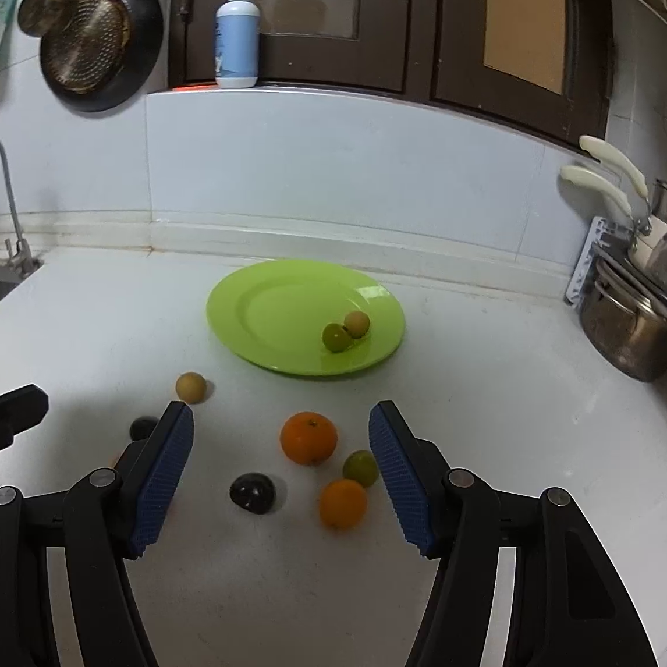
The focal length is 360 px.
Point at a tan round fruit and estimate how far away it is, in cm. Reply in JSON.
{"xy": [190, 387], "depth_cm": 28.2}
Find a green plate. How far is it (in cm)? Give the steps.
Position in the image: (270, 313)
Edges: (207, 312), (404, 323)
Span in the image = √((404 − 207)² + (323 − 312)²) = 197 px
Actual span ≈ 21.1 cm
Depth = focal length × actual span / span in the image = 360 × 21.1 / 197 = 38.6 cm
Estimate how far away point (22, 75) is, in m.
0.390
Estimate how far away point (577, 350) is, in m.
0.371
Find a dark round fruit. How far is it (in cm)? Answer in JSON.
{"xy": [251, 492], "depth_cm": 20.3}
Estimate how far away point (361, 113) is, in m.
0.404
